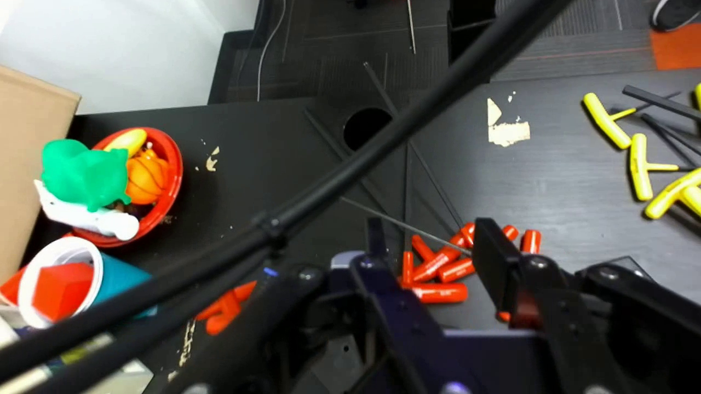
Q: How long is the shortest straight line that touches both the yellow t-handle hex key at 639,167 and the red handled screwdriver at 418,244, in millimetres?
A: 229 mm
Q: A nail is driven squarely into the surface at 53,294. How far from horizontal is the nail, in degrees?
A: 72 deg
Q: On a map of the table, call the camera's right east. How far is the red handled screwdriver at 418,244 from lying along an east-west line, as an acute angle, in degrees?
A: 51 deg
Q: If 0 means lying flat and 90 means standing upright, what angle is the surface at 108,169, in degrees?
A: 77 deg
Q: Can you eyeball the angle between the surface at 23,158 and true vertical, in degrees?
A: 26 deg
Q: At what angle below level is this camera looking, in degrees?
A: 65 deg
